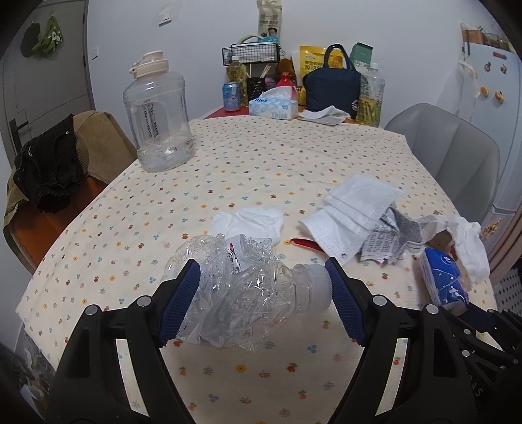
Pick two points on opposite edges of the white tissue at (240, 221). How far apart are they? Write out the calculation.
Real size ≈ 7.7 cm
Opposite edges: (212, 218), (281, 227)
Size in pixels = √((281 − 212)² + (227 − 218)²) = 70 px
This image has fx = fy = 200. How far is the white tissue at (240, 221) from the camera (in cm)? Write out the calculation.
Depth = focal length × real size / size in pixels = 200 × 7.7 / 70 = 22.0 cm
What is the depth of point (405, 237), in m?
0.154
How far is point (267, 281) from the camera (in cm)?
10.4
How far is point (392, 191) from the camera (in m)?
0.158
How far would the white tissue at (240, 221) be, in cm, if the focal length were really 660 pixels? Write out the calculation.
Depth = focal length × real size / size in pixels = 660 × 7.7 / 70 = 72.6 cm
